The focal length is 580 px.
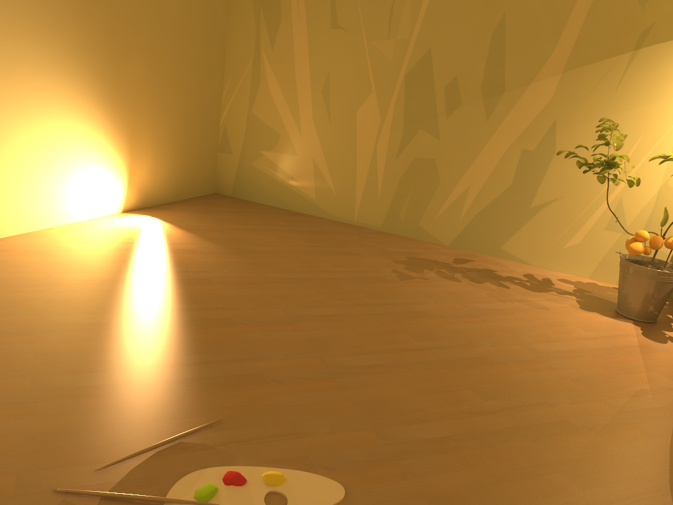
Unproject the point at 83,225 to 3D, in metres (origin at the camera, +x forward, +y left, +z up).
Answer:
(2.82, 1.23, 0.13)

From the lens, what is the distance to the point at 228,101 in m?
3.76

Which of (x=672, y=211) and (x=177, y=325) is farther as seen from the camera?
(x=672, y=211)

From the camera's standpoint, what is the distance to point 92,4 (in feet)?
8.70

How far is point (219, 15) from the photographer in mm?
3546

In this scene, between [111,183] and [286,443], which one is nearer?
[286,443]

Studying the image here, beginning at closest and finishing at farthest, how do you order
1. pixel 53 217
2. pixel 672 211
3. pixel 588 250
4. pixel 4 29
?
pixel 4 29 < pixel 53 217 < pixel 672 211 < pixel 588 250

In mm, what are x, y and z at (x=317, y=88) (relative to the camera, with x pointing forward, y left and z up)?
(3512, 113, 988)

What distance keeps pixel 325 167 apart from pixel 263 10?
3.34ft

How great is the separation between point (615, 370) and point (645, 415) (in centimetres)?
30

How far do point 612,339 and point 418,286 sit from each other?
82 centimetres

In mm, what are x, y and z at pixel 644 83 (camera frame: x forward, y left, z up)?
(2867, -1515, 833)

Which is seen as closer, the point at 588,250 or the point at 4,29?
the point at 4,29

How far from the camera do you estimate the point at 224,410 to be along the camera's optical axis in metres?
1.48

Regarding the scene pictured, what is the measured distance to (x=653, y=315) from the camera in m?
2.58

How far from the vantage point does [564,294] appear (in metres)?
2.83

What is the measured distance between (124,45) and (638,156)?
2.63 metres

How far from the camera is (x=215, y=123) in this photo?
3.77 m

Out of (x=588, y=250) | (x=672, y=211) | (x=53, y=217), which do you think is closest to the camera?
(x=53, y=217)

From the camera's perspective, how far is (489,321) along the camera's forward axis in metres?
2.33

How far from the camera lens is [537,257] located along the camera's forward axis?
3.23m

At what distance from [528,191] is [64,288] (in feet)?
7.69

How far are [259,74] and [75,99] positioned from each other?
4.14ft
